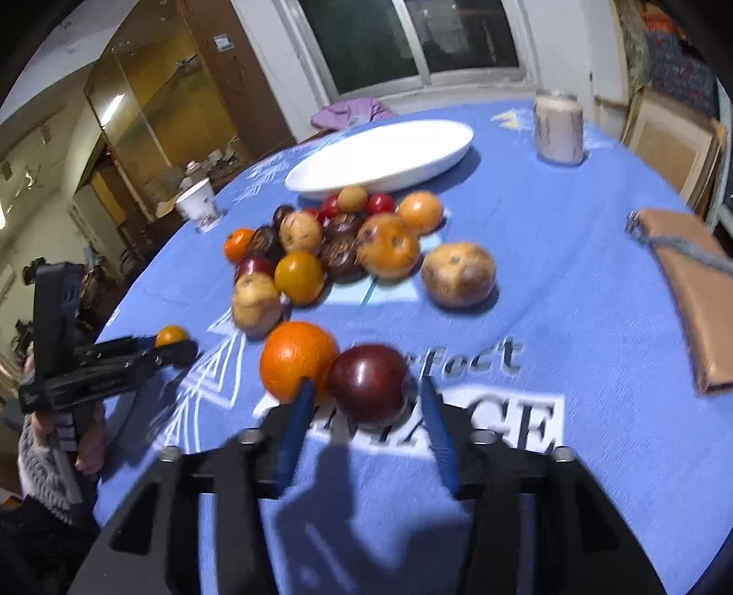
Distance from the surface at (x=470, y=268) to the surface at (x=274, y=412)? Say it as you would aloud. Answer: Twelve centimetres.
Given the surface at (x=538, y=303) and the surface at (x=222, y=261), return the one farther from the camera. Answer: The surface at (x=222, y=261).
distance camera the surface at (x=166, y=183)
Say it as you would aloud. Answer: One hundred forty-seven centimetres.
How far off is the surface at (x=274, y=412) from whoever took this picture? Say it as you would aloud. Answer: Nine centimetres.
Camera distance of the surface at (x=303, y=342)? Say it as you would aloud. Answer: Thirteen centimetres.
